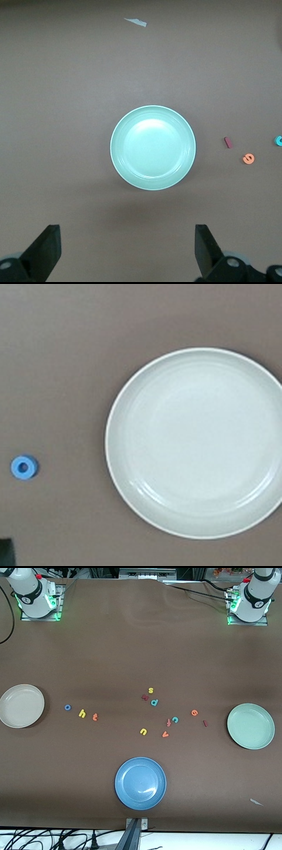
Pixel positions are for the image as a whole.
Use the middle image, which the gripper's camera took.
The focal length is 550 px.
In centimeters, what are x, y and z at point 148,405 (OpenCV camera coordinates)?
(0.8, -2.1, 57.6)

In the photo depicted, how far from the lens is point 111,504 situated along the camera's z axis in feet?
2.007

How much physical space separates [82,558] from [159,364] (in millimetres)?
232

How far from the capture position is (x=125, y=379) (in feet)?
1.900

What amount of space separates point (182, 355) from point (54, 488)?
0.202 meters

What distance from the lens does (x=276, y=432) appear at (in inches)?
22.03

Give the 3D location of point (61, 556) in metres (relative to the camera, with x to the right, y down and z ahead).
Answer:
(-0.083, 0.140, 0.632)

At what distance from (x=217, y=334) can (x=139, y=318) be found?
0.082m

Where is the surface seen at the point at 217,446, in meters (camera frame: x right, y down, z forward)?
(0.081, 0.022, 0.577)

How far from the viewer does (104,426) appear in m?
0.593

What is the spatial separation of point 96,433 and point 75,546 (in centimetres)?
12.8

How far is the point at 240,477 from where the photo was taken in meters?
0.581

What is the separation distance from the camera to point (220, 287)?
54.4 centimetres

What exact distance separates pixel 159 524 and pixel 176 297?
0.770 ft

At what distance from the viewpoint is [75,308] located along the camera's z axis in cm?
56.9

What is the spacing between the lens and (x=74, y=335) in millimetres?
576

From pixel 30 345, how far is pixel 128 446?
14.6 cm

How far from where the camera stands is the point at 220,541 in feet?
1.980
